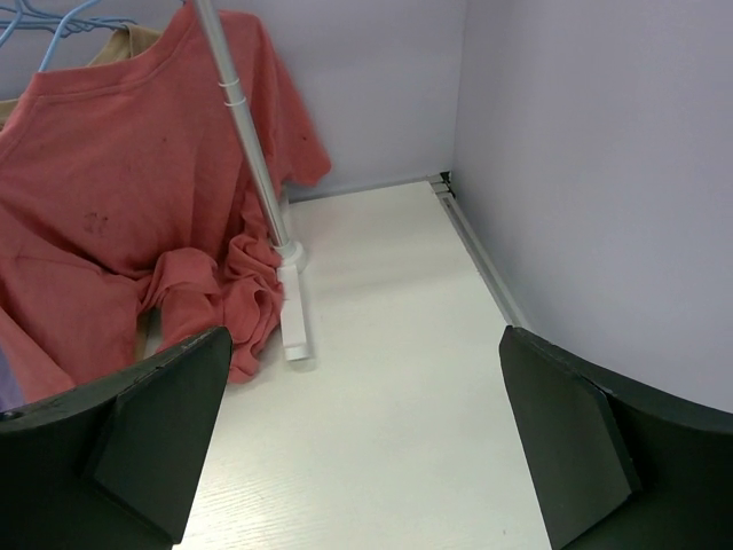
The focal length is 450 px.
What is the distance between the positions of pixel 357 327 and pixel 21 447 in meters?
0.526

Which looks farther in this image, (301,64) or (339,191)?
(339,191)

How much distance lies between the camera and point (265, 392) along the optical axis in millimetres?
525

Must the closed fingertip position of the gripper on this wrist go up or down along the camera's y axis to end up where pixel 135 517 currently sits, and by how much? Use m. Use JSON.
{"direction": "down", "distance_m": 0.029}

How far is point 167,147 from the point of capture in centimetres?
49.3

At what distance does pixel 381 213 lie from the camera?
74.7cm

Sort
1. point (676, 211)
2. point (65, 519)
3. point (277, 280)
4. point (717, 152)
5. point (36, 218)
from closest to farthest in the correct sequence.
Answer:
1. point (65, 519)
2. point (717, 152)
3. point (676, 211)
4. point (36, 218)
5. point (277, 280)

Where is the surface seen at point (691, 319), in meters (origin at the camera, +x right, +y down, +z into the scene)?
(0.263, 0.037, 0.357)

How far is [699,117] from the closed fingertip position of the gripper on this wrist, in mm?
324

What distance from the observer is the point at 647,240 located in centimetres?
38.8

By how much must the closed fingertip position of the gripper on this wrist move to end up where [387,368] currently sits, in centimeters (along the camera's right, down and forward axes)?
(3.0, 9.2, 38.9)

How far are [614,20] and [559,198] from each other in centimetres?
18.4

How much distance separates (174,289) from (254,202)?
18.9 cm

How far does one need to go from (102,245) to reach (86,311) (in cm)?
6.8

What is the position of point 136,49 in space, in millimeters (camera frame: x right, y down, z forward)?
(-244, -241, 482)

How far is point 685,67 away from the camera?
32.3 cm

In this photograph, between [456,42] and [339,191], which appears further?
[339,191]

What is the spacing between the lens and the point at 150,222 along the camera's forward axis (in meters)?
0.514

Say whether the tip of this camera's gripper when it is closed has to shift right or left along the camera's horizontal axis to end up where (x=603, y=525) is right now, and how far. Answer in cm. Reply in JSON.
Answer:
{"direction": "right", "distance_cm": 4.5}

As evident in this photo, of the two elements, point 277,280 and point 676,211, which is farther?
point 277,280

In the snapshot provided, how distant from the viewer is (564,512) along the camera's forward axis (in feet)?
0.330

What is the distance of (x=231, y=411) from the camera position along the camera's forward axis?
0.510m

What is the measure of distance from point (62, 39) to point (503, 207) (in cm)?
62.7

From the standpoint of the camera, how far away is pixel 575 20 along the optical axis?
427 millimetres

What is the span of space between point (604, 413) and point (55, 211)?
18.09 inches

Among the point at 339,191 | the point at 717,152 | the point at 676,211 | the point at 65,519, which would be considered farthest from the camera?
the point at 339,191

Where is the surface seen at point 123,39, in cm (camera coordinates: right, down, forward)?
(-25.7, -25.0, 47.8)
